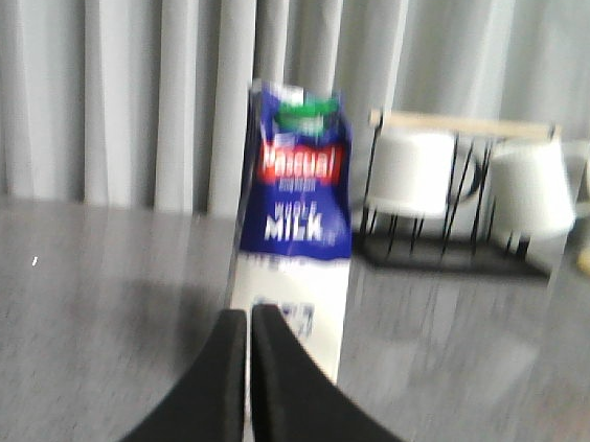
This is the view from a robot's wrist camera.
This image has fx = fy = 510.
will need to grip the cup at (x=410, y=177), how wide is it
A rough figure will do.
Around 4 in.

